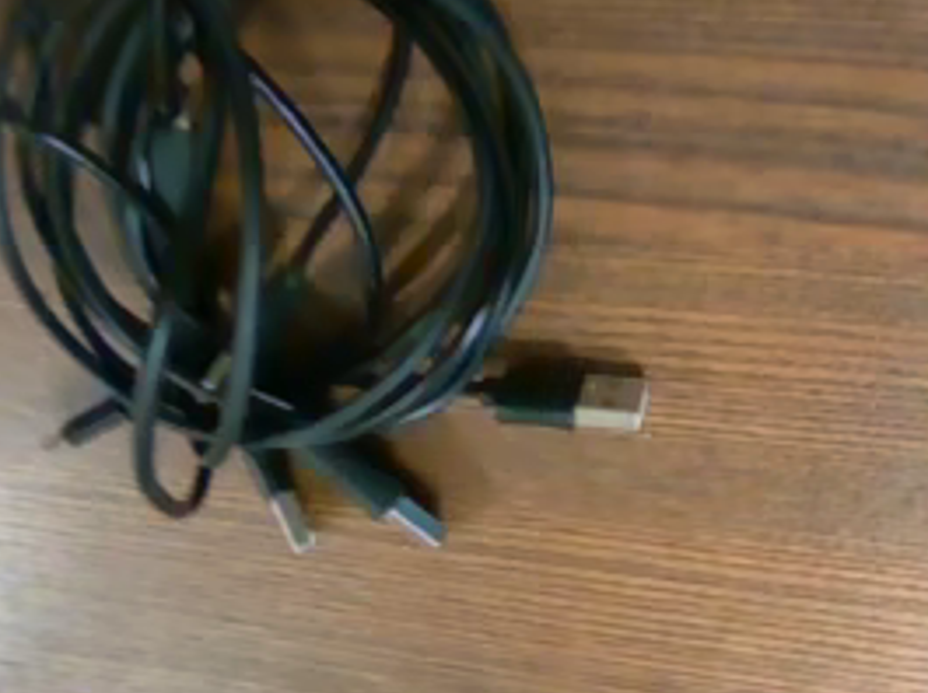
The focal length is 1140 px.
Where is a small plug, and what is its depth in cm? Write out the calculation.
Location: (544, 393)
Edges: (474, 388), (645, 401)
Size in pixels = sqrt((645 - 474)^2 + (401 - 388)^2) = 171 px
True size: about 3.5 cm
Depth = focal length * true size / size in pixels = 1140 * 3.5 / 171 = 23.3 cm
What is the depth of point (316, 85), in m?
0.232
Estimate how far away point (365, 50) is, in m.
0.227
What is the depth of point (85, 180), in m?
0.251
